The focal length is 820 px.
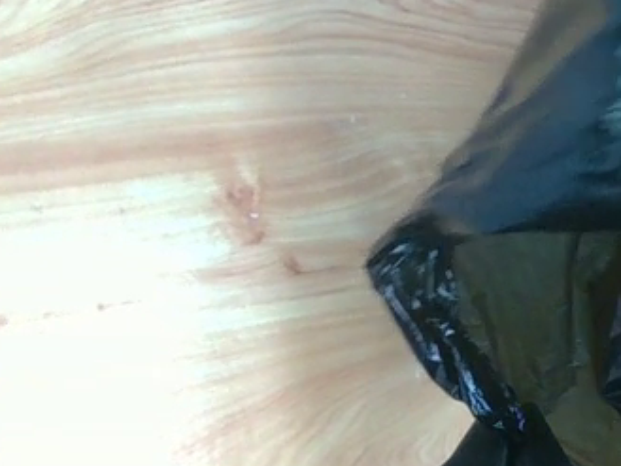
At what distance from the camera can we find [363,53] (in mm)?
370

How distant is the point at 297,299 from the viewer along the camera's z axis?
359 millimetres

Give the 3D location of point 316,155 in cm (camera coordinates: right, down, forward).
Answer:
(0.4, -3.3, 36.5)

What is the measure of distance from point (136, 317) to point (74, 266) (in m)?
0.030

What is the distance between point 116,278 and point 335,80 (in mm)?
122

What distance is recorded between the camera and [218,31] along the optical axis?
0.366 m

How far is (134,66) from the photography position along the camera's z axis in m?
0.361

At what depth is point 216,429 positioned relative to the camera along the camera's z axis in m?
0.352

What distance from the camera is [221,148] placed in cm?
36.2

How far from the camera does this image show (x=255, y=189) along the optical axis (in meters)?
0.361

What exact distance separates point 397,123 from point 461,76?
0.038 meters

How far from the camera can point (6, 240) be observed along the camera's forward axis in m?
0.352

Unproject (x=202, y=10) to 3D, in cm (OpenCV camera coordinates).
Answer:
(-4.1, -9.1, 36.6)

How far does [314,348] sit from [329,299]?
22 mm

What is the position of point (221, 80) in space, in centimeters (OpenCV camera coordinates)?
(-3.4, -6.3, 36.4)

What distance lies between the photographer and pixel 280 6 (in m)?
0.369

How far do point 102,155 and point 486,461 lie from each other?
279mm

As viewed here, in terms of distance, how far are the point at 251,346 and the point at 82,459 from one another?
7.8 centimetres
